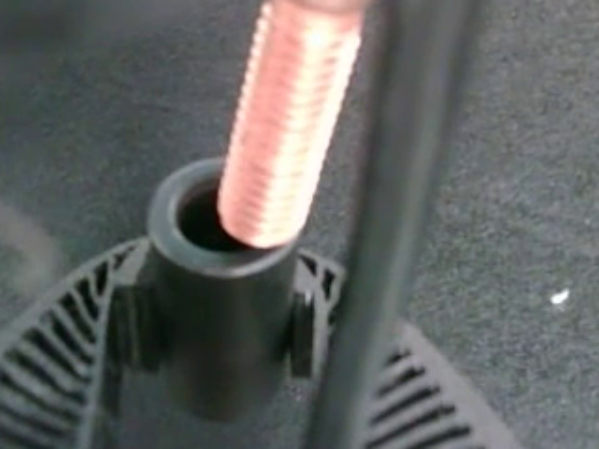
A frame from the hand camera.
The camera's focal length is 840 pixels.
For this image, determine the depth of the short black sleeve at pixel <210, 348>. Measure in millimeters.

Looks like 114 millimeters.

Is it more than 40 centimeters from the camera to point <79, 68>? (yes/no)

no

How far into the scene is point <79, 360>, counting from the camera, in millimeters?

Roughly 100 millimeters.

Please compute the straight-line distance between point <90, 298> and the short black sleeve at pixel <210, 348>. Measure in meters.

It's about 0.017 meters.

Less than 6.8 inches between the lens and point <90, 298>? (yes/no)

yes

